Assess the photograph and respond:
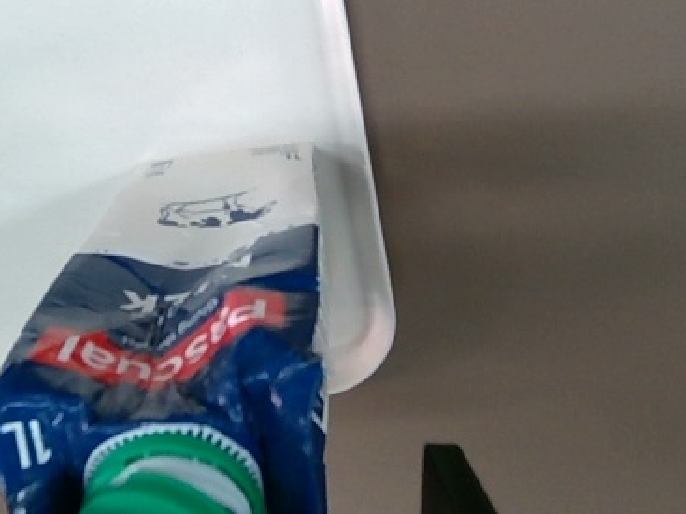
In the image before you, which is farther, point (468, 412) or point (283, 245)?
point (468, 412)

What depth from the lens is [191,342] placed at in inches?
5.76

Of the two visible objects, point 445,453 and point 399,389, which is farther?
point 399,389

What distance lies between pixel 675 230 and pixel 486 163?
0.287 ft

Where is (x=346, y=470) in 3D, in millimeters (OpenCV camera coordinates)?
(1, 100, 352)

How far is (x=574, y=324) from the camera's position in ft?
1.097

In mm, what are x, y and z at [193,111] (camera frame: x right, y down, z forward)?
(-61, -60, 288)

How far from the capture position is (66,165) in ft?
0.955

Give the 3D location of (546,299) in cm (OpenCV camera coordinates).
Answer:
(8.8, 1.8, 33.0)

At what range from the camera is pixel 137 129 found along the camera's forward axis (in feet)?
0.946

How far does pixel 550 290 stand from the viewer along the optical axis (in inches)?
12.92

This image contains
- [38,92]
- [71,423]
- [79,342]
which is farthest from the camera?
[38,92]

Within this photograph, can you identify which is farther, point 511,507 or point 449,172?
point 511,507

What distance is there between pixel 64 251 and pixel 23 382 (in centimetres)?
19.1

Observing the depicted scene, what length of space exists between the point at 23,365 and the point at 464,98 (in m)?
0.216

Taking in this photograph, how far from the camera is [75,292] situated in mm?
170

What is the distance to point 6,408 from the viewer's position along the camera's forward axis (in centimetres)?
12.1

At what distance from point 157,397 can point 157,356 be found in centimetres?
2.0

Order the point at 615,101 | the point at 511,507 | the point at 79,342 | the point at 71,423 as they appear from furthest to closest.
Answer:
1. the point at 511,507
2. the point at 615,101
3. the point at 79,342
4. the point at 71,423

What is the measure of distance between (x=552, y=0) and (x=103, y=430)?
245mm

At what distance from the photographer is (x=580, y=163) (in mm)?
310

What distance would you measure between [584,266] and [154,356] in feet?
0.746

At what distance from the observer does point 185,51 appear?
27.9 centimetres
